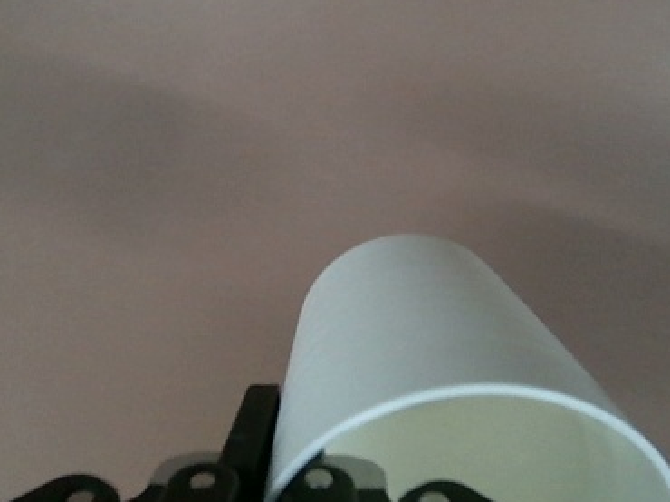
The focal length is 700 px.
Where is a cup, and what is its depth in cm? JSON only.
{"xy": [424, 372], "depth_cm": 12.0}
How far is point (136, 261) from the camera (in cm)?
36.2
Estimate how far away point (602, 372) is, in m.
0.355
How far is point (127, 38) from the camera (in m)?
0.335
